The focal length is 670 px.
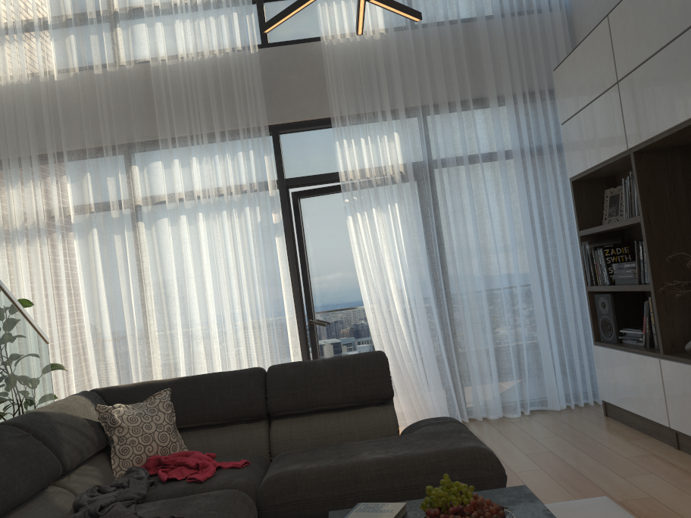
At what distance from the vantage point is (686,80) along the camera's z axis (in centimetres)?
312

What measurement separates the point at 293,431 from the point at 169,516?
1.10 meters

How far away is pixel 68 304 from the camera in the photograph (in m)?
5.02

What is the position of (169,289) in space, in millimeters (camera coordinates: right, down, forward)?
(-1355, 236, 5164)

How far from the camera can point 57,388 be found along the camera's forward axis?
509cm

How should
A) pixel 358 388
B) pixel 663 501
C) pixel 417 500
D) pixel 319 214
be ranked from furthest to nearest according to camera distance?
pixel 319 214, pixel 358 388, pixel 663 501, pixel 417 500

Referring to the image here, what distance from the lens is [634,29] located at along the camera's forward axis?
11.6 feet

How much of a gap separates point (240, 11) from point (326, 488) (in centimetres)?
382

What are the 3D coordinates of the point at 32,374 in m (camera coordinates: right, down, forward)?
(-1.58, 0.58, 3.38)

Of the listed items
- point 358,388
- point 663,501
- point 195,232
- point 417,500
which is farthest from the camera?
point 195,232

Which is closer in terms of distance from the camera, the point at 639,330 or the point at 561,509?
the point at 561,509

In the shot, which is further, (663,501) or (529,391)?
(529,391)

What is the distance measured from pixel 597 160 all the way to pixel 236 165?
2.61 meters

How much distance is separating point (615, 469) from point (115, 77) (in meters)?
4.34

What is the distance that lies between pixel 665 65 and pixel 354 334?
3.08 meters

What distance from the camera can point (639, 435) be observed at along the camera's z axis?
409 centimetres

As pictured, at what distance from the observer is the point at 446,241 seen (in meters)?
5.11

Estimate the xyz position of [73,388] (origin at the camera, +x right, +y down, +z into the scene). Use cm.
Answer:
(-204, 97, 504)

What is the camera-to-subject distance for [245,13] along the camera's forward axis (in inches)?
208

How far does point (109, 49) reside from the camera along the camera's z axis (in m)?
5.15

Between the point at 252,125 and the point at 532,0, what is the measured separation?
2.36m

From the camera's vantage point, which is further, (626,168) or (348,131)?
(348,131)

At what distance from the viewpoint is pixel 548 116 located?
5152mm
